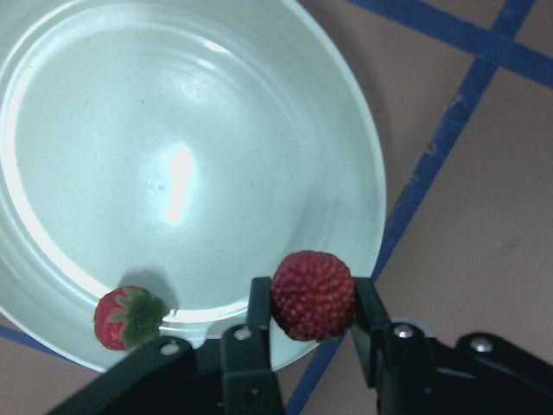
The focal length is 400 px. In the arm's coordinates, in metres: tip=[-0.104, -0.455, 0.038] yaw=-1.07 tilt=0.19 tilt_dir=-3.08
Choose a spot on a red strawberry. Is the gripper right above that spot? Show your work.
Red strawberry: at (314, 294)
Going straight down, the gripper lands at: (315, 259)
Offset right in the image ≈ 0.002 m
Offset up in the image ≈ 0.022 m, after correcting for the viewing angle (in raw pixels, the point is below the landing spot)
Image right, in the arm's axes = (cos(yaw), sin(yaw)) = (cos(-1.07), sin(-1.07)) = (0.480, -0.877)
Image up, in the arm's axes = (-sin(yaw), cos(yaw)) = (0.877, 0.480)
Move = offset right × image right + offset up × image up = 0.002 × (0.480, -0.877) + 0.022 × (0.877, 0.480) = (0.020, 0.009) m
Target = tip + move = (-0.104, -0.455) + (0.020, 0.009) = (-0.084, -0.446) m
Length of the move = √(0.020² + 0.009²) = 0.022 m
Lined up (within 0.02 m)? 0.022 ≥ 0.02, so no
